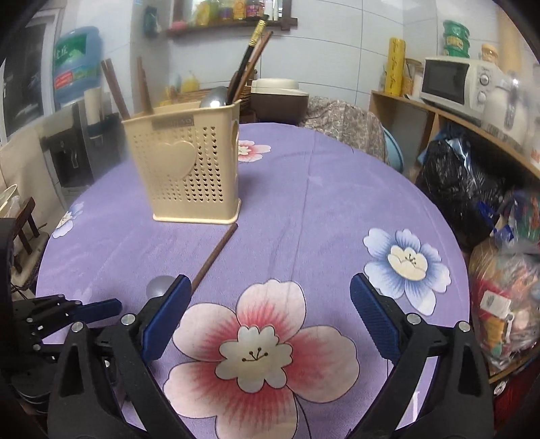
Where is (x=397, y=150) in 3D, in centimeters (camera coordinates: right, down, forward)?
(65.8, -34.9, 88.9)

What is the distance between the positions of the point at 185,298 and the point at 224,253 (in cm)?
13.4

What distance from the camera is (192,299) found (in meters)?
0.186

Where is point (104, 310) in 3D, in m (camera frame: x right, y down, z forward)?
(-0.159, 0.089, 0.135)

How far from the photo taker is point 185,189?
0.244 meters

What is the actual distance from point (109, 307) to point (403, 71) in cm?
138.3

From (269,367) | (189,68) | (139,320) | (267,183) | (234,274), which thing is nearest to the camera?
(139,320)

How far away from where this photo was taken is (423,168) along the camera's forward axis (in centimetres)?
59.7

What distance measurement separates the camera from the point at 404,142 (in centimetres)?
99.2

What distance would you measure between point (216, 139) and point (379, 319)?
20.8 cm

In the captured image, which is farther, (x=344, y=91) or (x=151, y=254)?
(x=344, y=91)

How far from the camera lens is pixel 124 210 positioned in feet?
0.960

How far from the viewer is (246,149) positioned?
19.43 inches

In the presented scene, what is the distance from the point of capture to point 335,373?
0.131m

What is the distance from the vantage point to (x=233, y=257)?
0.232m

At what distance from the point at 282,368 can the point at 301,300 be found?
0.071 m

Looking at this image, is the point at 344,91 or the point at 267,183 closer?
the point at 267,183

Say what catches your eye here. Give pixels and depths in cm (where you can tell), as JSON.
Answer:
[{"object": "water dispenser", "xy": [76, 64]}, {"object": "holder", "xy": [189, 176], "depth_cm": 23.2}]
